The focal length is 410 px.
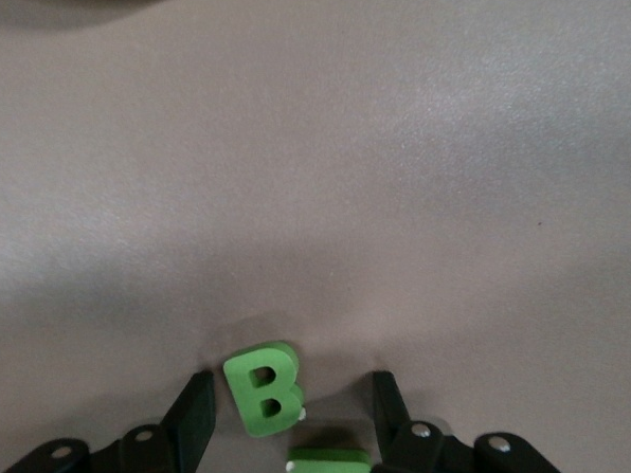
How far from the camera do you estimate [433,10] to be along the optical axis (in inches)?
5.51

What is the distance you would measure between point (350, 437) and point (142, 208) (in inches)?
4.57

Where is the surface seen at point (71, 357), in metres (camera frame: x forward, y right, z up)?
(0.156, -0.094, -0.046)

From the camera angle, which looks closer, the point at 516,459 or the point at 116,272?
the point at 516,459

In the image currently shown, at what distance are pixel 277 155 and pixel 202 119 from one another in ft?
0.098

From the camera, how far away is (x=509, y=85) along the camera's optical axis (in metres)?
0.141

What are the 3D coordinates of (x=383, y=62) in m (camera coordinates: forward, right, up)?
(0.142, 0.024, 0.060)

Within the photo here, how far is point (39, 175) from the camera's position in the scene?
151mm

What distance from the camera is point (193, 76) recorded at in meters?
0.145

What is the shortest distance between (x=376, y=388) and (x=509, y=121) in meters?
0.104

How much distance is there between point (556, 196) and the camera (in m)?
0.144

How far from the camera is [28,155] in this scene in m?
0.150

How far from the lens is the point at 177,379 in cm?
15.6

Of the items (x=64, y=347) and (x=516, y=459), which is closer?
(x=516, y=459)

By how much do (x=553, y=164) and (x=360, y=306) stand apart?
85 mm

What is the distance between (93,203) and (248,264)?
0.061 m

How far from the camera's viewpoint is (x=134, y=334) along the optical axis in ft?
0.507

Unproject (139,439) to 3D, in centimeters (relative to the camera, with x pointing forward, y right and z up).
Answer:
(10.9, -4.7, -5.5)

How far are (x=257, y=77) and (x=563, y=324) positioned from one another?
0.465 feet

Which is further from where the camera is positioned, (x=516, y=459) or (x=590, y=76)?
(x=590, y=76)

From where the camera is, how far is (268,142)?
14.6cm
